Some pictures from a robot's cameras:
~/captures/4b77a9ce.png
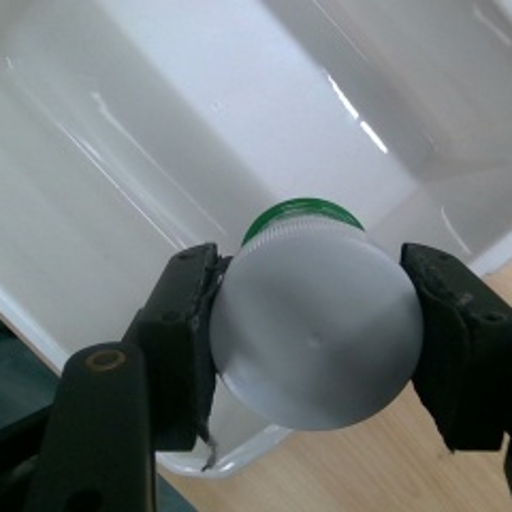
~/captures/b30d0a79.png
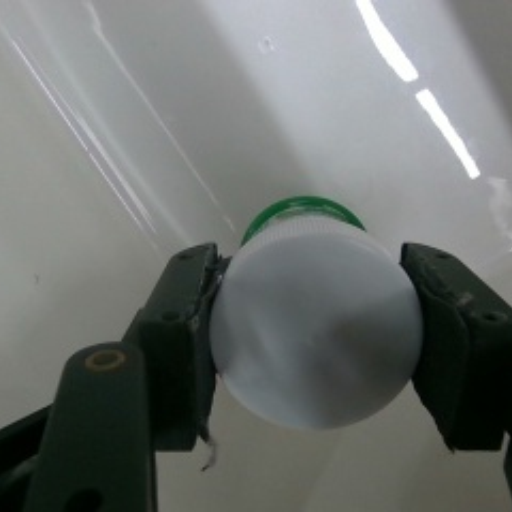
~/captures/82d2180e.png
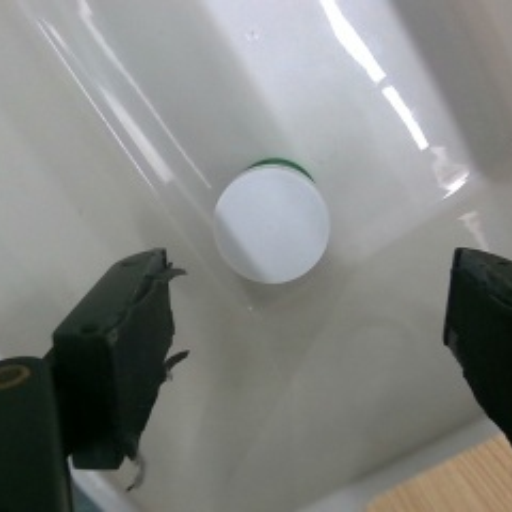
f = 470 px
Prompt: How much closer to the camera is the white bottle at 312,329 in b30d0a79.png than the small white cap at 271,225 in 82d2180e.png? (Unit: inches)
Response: 3.0

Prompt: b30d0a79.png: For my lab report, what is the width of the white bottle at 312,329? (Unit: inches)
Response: 1.6

